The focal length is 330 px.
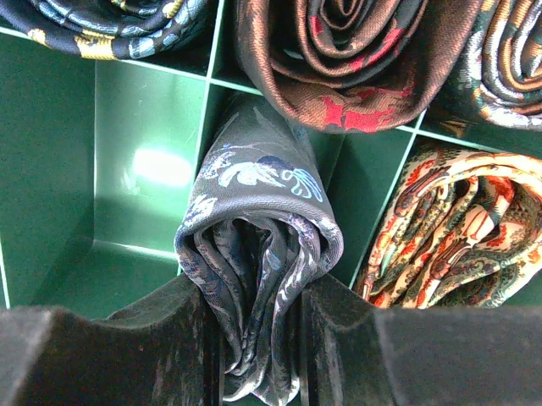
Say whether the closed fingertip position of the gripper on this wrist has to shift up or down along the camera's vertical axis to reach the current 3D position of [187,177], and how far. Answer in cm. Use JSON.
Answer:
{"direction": "up", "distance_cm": 3.4}

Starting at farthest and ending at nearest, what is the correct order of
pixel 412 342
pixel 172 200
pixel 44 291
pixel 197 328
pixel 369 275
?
1. pixel 172 200
2. pixel 44 291
3. pixel 369 275
4. pixel 197 328
5. pixel 412 342

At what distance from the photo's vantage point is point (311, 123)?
81 mm

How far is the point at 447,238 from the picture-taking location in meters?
0.12

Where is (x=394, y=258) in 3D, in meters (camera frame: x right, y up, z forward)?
(0.049, -0.022, 0.135)

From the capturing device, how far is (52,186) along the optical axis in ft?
0.43

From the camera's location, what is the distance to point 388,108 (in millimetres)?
85

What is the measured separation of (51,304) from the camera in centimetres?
14.0

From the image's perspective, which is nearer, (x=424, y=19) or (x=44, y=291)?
(x=424, y=19)

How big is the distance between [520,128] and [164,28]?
0.311 feet

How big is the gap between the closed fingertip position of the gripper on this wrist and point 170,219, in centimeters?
5.8

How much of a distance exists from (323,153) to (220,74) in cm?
8.0

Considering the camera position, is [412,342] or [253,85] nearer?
[412,342]

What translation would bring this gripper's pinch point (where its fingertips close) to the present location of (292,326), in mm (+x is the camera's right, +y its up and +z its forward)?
(11, -15, -55)

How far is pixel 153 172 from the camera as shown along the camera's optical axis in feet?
0.55

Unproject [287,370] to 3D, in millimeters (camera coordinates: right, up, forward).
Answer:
(4, -50, 100)

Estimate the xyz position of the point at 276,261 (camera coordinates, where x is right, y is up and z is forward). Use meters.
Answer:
(0.001, -0.016, 0.093)

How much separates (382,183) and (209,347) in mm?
70

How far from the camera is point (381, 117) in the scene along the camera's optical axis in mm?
83

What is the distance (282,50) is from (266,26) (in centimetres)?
1.3

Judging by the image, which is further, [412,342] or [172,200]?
[172,200]

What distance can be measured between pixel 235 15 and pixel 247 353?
94 mm

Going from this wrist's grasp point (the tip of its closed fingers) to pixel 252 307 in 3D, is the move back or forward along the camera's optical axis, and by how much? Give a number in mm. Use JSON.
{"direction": "back", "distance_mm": 49}

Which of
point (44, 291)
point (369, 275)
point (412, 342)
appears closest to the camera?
point (412, 342)

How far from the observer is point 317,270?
0.09 meters

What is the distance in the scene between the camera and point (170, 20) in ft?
0.27

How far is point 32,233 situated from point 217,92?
0.09 m
